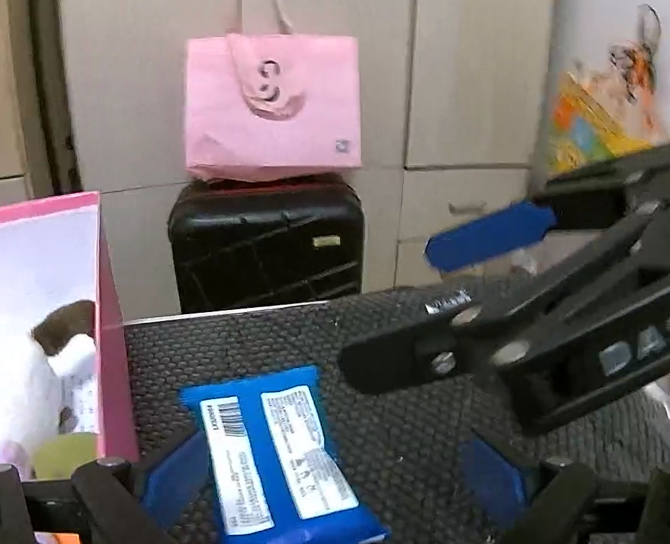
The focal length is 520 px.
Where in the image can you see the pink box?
(113, 329)

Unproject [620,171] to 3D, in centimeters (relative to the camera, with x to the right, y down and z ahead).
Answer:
(10.8, -4.0, 17.5)

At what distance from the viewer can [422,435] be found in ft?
0.974

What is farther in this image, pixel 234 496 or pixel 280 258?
pixel 280 258

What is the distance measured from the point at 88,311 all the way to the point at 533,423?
0.283 metres

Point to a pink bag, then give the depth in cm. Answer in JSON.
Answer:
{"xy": [273, 99], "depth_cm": 88.5}

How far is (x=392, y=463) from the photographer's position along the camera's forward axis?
280mm

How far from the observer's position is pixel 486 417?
12.13 inches

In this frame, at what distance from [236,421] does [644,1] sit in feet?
3.196

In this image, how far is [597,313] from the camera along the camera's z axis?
91 millimetres

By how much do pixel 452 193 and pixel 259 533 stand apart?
1080 mm

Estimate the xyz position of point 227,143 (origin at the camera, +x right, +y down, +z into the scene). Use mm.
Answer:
(-186, -226, 880)

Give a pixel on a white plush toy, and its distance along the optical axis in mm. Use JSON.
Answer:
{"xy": [29, 382], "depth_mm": 236}

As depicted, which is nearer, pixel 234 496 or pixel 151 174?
pixel 234 496

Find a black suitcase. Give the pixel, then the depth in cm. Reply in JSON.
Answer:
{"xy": [266, 246], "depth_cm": 89.9}

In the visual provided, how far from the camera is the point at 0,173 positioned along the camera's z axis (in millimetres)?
1020

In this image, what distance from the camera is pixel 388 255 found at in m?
1.251

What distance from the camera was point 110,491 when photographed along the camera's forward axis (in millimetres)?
82

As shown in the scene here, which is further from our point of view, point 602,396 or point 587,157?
point 587,157

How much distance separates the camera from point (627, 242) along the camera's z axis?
0.377 feet

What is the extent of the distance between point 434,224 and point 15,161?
39.50 inches
